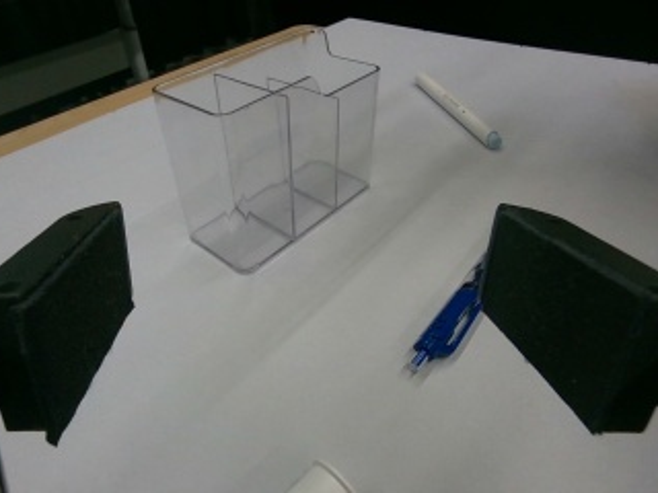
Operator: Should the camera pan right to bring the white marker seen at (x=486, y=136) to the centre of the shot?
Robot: yes
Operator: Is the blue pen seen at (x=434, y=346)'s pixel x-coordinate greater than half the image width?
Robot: yes
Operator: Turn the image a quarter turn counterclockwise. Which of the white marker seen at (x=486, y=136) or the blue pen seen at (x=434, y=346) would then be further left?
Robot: the white marker
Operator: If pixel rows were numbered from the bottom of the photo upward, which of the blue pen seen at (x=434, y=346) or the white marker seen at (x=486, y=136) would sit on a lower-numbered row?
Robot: the blue pen
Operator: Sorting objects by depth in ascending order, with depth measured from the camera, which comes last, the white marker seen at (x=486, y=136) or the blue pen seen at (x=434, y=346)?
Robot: the white marker
